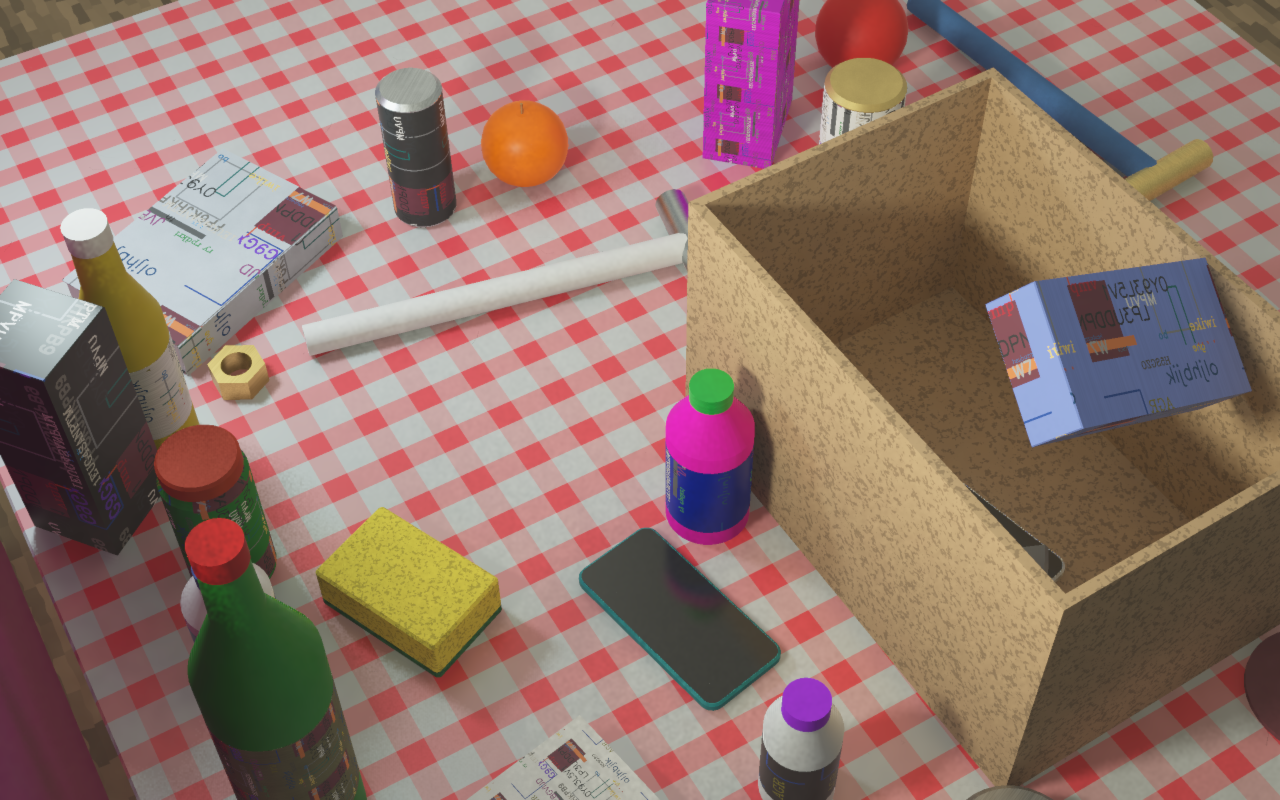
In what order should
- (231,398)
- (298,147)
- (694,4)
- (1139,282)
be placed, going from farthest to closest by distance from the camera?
(694,4) > (298,147) > (231,398) > (1139,282)

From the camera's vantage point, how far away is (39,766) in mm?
1140

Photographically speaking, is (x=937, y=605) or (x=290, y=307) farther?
(x=290, y=307)

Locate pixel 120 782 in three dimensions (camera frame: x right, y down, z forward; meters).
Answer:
(-0.560, 0.413, 1.856)

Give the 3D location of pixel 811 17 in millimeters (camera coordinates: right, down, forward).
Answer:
(162, -361, 1624)

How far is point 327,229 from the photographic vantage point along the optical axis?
55.91 inches

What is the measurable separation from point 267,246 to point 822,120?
1.514 feet

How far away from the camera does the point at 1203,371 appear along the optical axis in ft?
3.523

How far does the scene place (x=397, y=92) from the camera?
1356 mm

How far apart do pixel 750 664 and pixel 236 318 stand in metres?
0.506

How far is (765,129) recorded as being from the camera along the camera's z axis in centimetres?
145.6

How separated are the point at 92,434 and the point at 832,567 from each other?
513mm

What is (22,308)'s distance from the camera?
3.706 feet

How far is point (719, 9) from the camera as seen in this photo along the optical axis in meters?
1.374

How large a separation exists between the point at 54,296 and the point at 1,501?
3.467 ft

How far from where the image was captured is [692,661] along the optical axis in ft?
3.831

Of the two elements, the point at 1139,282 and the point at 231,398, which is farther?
the point at 231,398
